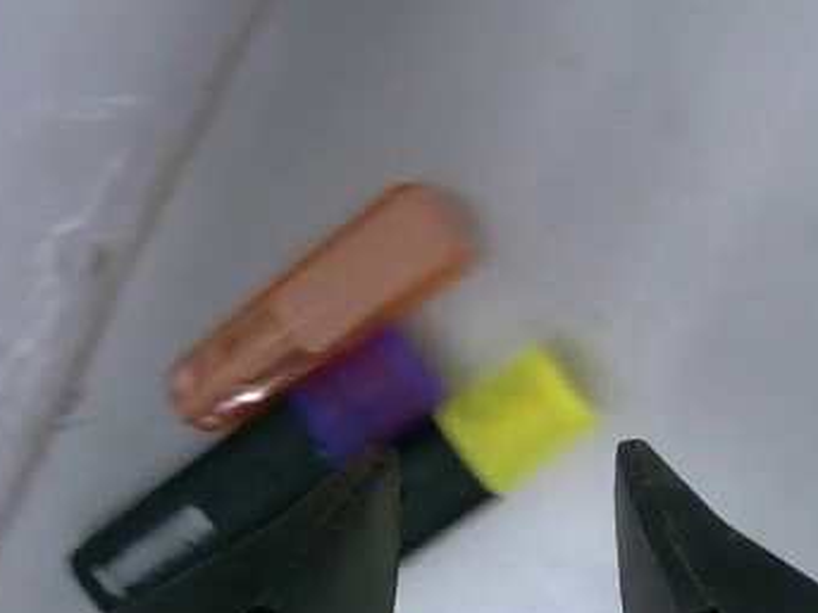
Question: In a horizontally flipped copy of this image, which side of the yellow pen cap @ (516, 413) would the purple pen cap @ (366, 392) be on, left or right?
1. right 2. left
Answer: 1

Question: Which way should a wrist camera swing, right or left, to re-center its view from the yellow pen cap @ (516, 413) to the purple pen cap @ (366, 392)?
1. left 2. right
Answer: 1

